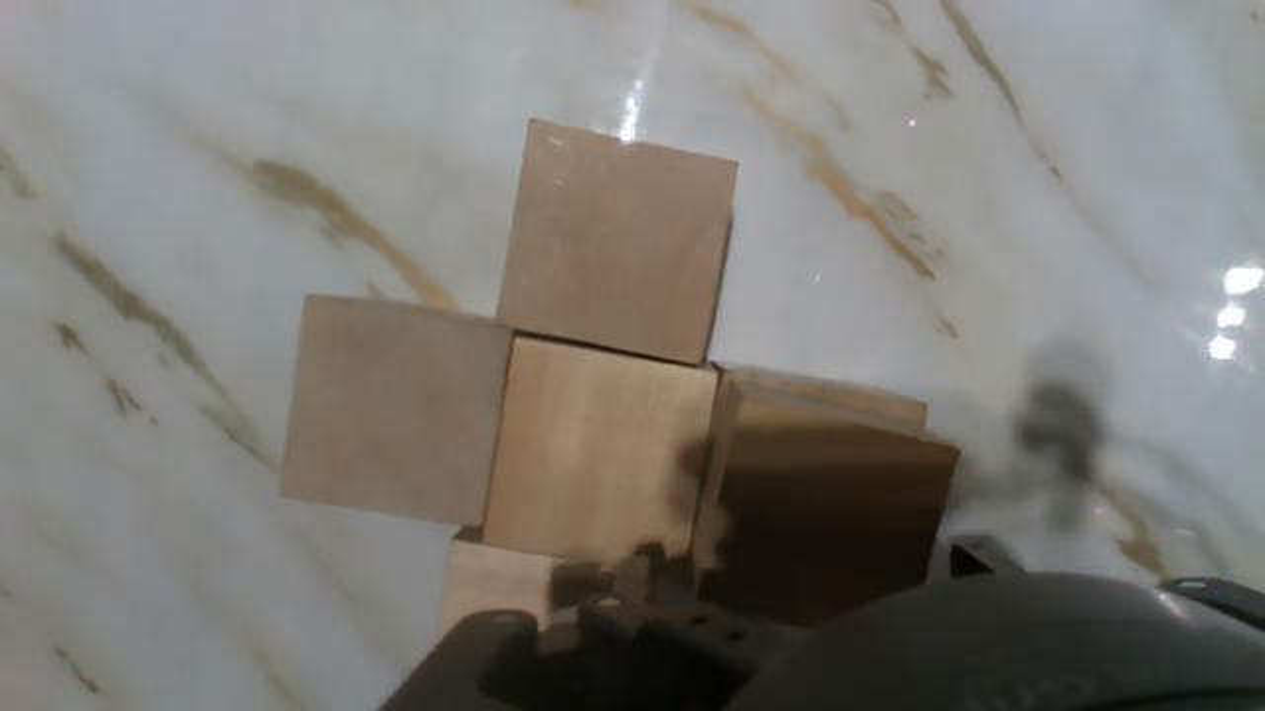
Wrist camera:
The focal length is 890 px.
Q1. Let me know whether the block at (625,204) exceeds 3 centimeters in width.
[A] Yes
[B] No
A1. A

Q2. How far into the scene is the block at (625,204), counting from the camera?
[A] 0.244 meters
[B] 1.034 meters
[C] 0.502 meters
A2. A

